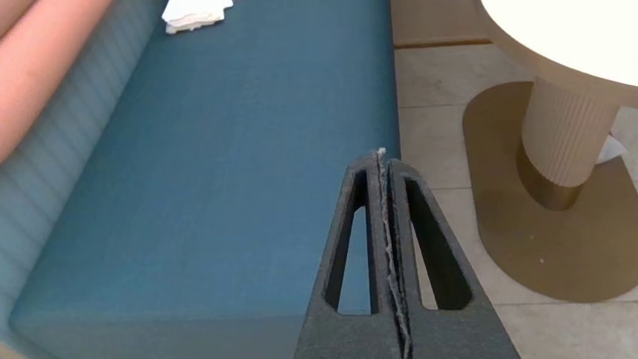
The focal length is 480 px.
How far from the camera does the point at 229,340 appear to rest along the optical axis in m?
0.641

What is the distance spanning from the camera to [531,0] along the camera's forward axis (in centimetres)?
42.7

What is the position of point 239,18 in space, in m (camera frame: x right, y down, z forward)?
(-0.169, -0.344, 1.041)

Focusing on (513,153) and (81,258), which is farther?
(513,153)

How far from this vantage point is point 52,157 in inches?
29.56

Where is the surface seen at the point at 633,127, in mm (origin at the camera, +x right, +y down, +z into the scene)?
(831, -136, 1244)

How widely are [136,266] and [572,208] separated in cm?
95.6

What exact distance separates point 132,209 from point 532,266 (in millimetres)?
814

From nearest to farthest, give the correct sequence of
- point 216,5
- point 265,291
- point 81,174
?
point 265,291, point 81,174, point 216,5

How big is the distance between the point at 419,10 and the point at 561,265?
36.25 inches

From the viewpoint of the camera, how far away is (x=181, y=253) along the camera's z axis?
655mm

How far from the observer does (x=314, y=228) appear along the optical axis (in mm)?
654

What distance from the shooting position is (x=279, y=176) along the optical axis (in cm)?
72.3

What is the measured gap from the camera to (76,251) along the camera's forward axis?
2.254 ft

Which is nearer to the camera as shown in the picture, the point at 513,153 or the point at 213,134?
the point at 213,134

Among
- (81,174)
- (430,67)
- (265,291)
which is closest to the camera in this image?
(265,291)

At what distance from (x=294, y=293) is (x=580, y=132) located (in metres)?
0.714

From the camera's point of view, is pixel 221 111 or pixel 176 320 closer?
pixel 176 320

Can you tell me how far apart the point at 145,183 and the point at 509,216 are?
2.640 ft

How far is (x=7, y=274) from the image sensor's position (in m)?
0.656

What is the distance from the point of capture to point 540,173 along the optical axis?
3.655ft

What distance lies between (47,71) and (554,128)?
0.927 m

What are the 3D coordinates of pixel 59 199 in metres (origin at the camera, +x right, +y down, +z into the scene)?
(-0.401, 0.032, 0.756)
